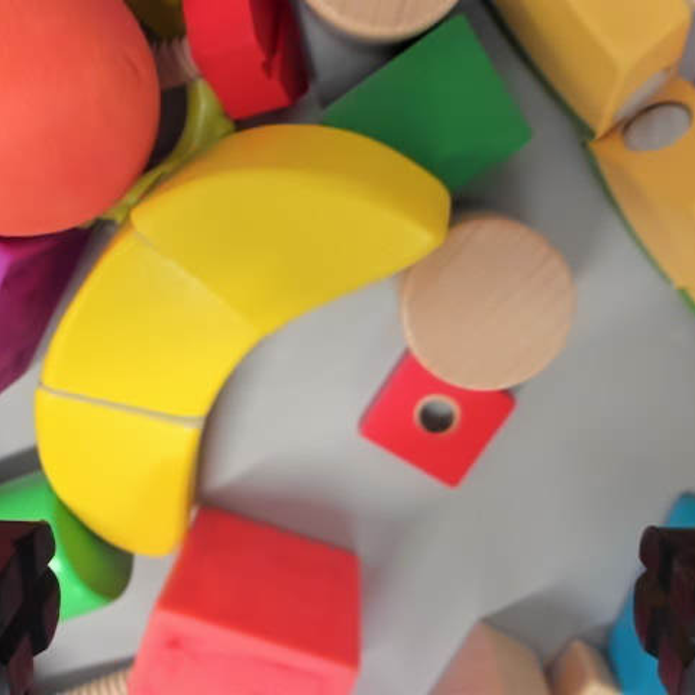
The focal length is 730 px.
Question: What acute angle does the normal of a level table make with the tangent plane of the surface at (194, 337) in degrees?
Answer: 71°

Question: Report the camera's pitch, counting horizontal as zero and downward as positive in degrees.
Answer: 74°

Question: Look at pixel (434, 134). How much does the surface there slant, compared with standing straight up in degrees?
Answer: 82°

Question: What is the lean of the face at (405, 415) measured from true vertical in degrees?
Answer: 89°

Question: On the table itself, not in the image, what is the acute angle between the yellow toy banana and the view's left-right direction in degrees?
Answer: 53°

